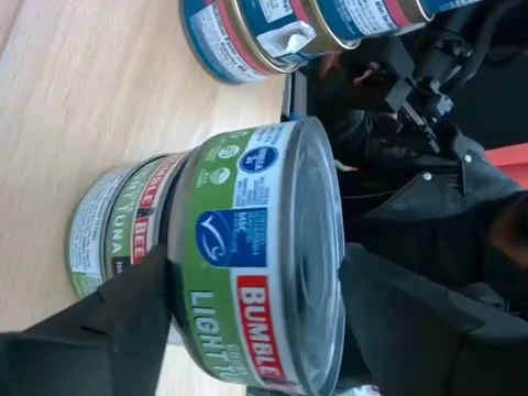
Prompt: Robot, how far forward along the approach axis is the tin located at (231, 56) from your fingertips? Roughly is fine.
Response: 0.14 m.

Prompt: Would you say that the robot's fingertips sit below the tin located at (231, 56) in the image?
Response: Yes.

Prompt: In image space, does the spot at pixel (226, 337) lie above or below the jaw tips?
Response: Below.

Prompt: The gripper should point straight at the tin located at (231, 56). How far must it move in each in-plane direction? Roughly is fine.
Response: Left by 0.01 m; up by 0.06 m.

